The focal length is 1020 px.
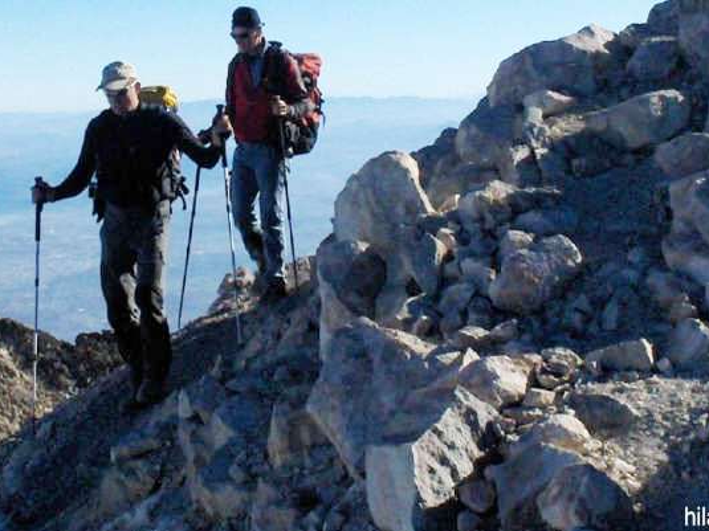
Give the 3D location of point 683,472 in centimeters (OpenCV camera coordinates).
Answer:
(220, 139, 681)

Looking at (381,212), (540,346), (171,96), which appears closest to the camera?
(540,346)

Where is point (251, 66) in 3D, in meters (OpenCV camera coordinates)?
(-1.29, -2.48, 12.74)

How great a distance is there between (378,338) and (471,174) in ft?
13.4

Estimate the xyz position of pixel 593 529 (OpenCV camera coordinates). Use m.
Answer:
(1.49, 1.65, 6.36)

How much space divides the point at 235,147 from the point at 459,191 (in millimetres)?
3002

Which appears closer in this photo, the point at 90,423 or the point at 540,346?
the point at 540,346

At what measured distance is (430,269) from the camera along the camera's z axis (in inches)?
408

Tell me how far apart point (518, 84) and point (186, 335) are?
6.16 meters

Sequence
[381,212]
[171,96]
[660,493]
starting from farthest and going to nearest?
1. [171,96]
2. [381,212]
3. [660,493]

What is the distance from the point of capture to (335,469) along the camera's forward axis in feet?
28.7

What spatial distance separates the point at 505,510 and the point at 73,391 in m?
16.1

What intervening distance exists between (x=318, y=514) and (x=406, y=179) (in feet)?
15.6

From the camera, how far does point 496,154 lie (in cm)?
1263

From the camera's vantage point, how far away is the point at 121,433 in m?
13.2

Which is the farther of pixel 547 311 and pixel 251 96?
pixel 251 96

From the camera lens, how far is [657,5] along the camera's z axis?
14.7 m

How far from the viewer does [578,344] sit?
8.97 metres

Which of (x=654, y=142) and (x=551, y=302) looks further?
(x=654, y=142)

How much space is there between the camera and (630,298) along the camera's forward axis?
9.25 metres

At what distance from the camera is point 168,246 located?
40.7 feet

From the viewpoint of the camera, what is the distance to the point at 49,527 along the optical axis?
489 inches

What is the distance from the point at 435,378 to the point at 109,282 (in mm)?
5494
